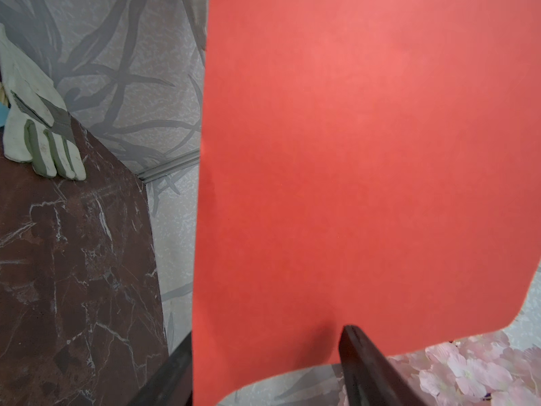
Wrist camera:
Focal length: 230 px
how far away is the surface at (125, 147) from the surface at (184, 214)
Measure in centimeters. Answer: That's roughly 25.6 cm.
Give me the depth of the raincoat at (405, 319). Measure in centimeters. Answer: I'd need a view that shows the raincoat, and this one doesn't.
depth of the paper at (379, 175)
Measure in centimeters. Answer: The depth is 9.1 cm.
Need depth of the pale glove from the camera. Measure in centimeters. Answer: The depth is 40.5 cm.
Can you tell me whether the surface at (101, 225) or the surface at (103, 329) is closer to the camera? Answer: Closer: the surface at (103, 329)
